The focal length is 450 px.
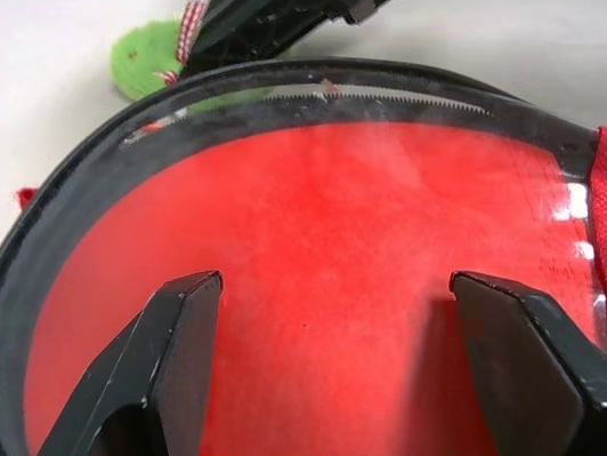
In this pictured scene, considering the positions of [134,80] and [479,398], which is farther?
[134,80]

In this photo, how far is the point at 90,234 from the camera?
12.8 cm

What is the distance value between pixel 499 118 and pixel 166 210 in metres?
0.103

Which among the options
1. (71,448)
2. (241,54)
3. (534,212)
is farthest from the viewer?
(241,54)

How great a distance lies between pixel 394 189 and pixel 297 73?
0.167 ft

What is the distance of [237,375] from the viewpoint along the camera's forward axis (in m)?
0.099

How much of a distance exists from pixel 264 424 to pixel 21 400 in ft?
0.169

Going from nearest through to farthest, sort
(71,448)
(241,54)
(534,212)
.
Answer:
(71,448) < (534,212) < (241,54)

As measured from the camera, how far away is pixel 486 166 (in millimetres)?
133

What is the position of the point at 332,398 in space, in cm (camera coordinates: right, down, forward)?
(0.6, 3.7, 9.5)

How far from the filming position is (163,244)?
0.412ft

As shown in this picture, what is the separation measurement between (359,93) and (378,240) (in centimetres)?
5.5

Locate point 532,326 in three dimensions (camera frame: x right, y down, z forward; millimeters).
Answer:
(35, 15, 69)

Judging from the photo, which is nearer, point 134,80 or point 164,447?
point 164,447

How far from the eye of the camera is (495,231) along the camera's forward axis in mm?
118

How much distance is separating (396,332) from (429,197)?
0.142 feet

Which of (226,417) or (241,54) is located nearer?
(226,417)

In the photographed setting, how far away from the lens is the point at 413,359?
100 millimetres

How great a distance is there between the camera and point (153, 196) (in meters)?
0.138

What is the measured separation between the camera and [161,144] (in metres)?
0.141

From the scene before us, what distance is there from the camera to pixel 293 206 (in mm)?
131

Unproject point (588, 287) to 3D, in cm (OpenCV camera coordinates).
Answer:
(6.8, 1.4, 10.6)
